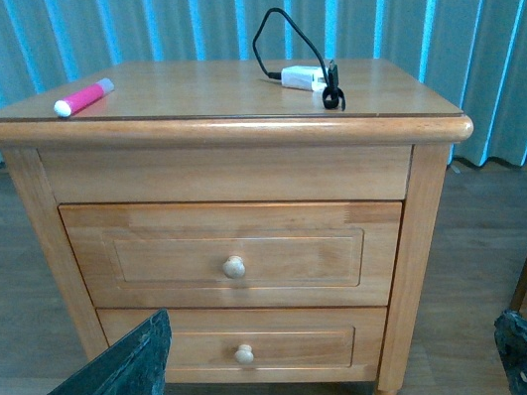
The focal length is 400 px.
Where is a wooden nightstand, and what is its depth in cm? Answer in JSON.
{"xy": [411, 246], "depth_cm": 45.1}
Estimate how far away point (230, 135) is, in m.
0.369
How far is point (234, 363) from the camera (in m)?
0.552
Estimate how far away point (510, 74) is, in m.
1.437
